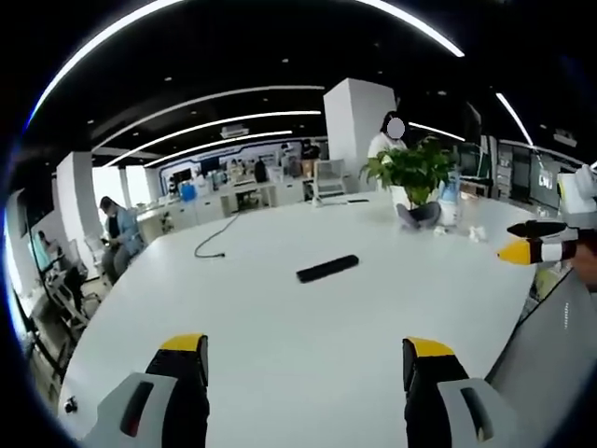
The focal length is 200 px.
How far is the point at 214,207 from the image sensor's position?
253.3cm

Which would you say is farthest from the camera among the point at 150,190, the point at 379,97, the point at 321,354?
the point at 150,190

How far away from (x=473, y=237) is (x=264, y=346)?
0.651 meters

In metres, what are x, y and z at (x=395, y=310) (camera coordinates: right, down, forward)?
(0.149, 0.119, 0.299)

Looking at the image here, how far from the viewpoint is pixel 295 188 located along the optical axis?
287.3 cm

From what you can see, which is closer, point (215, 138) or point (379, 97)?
point (379, 97)

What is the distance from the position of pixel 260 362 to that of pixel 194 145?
6523 mm

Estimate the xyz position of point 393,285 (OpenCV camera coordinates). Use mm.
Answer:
(169, 89, 364)

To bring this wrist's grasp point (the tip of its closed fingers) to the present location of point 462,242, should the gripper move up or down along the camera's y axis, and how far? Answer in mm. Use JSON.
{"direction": "up", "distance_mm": 46}

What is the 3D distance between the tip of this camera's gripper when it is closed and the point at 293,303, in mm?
242

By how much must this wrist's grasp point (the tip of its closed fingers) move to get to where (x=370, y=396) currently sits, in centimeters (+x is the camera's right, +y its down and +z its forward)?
(7.5, 13.2, 4.6)

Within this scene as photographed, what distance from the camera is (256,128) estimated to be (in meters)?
5.179

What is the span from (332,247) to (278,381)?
0.401 meters

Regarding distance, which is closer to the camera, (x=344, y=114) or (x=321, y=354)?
(x=321, y=354)

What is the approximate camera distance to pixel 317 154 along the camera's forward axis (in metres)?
4.263

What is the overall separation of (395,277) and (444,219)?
39.8 cm

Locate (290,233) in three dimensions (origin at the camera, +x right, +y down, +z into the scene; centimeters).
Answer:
(-6.6, -2.4, 70.5)

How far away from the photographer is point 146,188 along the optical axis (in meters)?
4.281

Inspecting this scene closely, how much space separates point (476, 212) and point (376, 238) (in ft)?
1.223

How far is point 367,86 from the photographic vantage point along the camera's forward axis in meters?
2.556

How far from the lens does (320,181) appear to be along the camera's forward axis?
9.087ft

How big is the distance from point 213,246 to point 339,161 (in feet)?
8.638

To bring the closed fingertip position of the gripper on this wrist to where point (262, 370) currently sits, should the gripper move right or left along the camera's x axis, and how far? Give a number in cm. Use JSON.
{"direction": "left", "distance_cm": 6.1}

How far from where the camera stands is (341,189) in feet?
9.457

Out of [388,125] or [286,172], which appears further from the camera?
[286,172]

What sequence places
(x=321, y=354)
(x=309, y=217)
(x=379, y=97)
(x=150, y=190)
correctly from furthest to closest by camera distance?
(x=150, y=190), (x=379, y=97), (x=309, y=217), (x=321, y=354)

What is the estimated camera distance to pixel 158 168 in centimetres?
474.3
